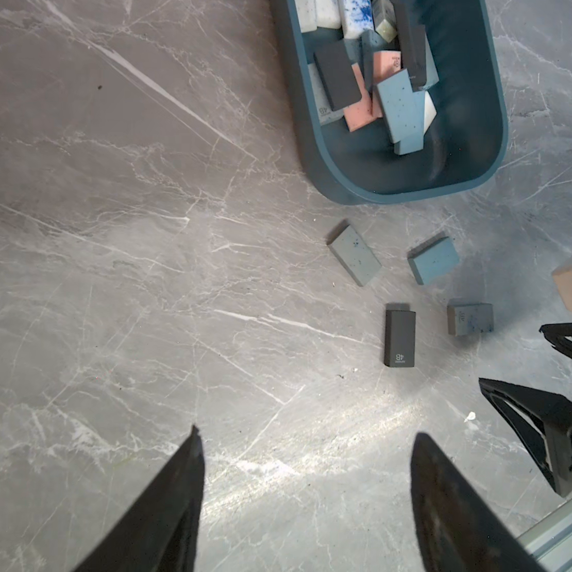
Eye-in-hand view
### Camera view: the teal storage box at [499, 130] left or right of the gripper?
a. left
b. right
b

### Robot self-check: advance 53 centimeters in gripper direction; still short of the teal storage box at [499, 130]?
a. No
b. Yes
a

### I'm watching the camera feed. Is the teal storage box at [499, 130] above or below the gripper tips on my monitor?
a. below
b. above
b

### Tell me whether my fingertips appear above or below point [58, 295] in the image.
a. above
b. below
b

